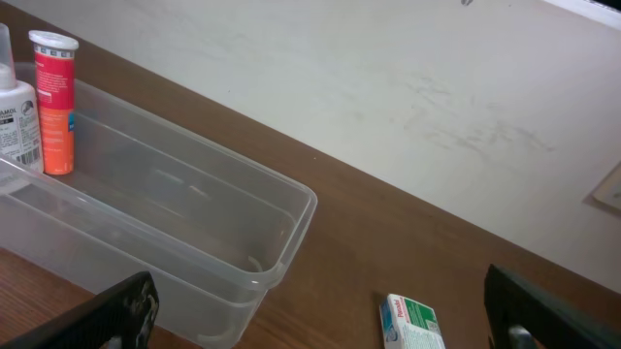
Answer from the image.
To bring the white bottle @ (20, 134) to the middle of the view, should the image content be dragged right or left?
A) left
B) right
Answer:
B) right
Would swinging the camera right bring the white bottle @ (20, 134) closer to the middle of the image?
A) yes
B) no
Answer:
B) no
